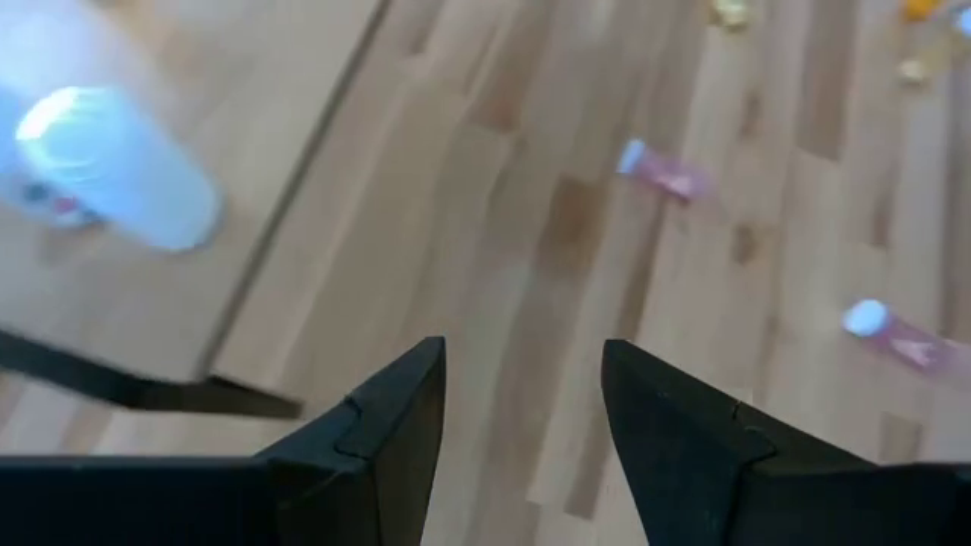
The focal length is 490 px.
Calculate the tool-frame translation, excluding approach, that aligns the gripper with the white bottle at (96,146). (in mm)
You'd move 120 millimetres to the left and 43 millimetres up.

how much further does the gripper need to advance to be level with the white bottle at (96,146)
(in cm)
Looks like 4.4 centimetres.

